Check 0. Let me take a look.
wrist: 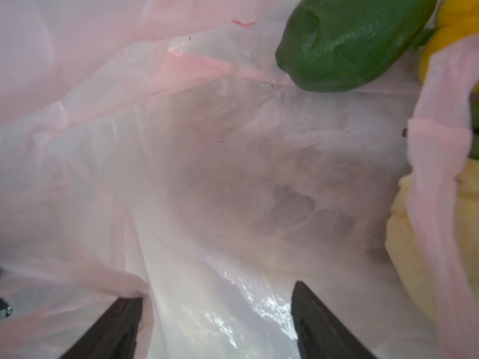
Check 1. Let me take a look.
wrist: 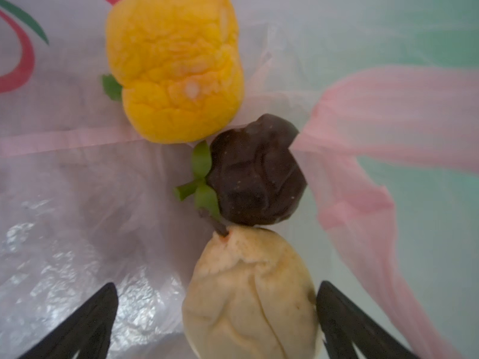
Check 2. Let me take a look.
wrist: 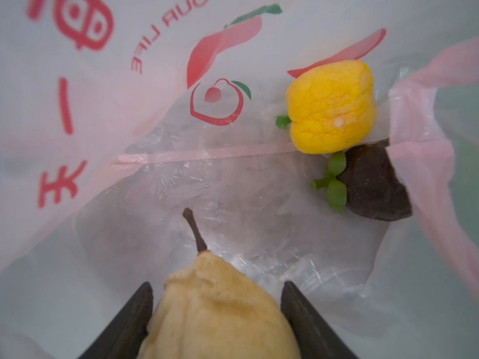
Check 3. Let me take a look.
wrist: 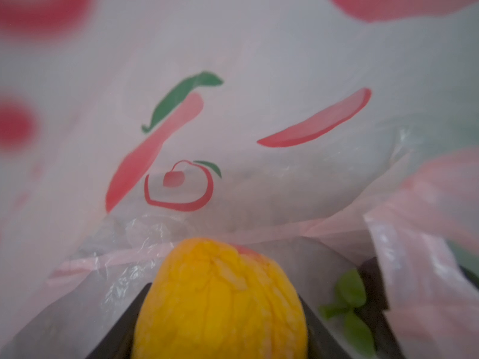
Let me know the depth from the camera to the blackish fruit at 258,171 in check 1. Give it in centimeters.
approximately 9.8 centimeters

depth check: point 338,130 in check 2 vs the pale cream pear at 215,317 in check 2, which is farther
point 338,130 in check 2

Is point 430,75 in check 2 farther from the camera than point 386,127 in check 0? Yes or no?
no

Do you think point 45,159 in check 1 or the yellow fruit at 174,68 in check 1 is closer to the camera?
the yellow fruit at 174,68 in check 1

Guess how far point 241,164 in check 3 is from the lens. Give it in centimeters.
approximately 17.1 centimeters

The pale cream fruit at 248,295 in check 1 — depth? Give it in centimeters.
approximately 8.6 centimeters

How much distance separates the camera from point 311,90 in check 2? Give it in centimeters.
approximately 14.9 centimeters

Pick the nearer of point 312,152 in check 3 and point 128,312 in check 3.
point 128,312 in check 3

